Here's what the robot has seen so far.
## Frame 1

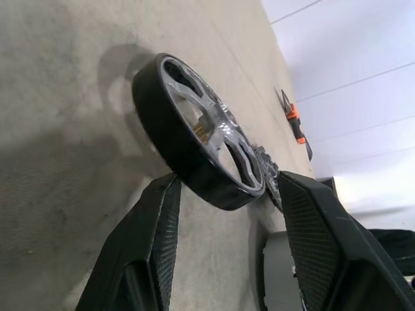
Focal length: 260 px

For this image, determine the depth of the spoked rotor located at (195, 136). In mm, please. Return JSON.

{"estimate_mm": 96}

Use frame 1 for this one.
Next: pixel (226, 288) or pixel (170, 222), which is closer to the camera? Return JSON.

{"estimate": "pixel (170, 222)"}

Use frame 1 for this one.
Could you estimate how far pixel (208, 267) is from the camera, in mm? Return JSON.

{"estimate_mm": 139}

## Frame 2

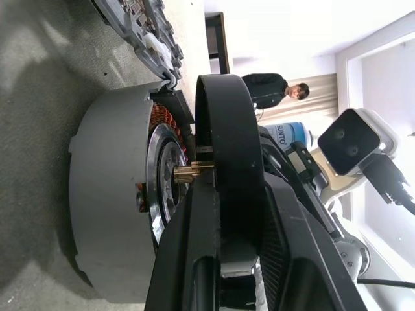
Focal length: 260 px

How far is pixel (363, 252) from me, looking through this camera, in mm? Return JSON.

{"estimate_mm": 272}

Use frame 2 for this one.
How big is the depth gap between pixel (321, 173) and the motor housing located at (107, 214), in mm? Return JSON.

{"estimate_mm": 117}

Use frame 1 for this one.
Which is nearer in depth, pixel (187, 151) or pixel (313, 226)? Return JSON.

{"estimate": "pixel (313, 226)"}

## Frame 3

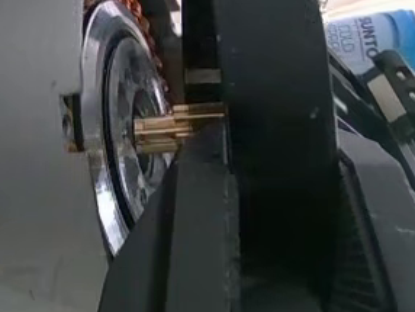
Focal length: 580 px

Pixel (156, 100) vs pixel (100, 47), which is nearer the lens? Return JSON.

{"estimate": "pixel (100, 47)"}

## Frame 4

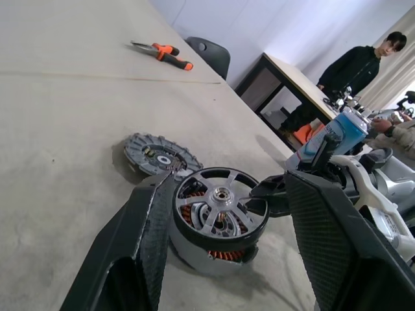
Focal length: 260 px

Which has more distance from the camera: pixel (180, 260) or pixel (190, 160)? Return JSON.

{"estimate": "pixel (190, 160)"}

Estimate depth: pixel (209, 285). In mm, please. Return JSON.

{"estimate_mm": 229}

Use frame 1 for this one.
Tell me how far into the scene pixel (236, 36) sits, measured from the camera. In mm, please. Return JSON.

{"estimate_mm": 314}

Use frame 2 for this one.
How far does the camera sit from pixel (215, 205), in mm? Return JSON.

{"estimate_mm": 71}

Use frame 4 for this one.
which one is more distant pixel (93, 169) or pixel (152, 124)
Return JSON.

{"estimate": "pixel (152, 124)"}

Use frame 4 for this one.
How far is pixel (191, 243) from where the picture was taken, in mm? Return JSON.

{"estimate_mm": 214}

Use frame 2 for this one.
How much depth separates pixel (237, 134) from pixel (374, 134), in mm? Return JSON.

{"estimate_mm": 101}

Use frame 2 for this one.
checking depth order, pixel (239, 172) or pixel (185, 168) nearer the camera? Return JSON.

{"estimate": "pixel (239, 172)"}

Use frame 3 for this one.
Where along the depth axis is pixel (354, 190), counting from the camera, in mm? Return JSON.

{"estimate_mm": 75}

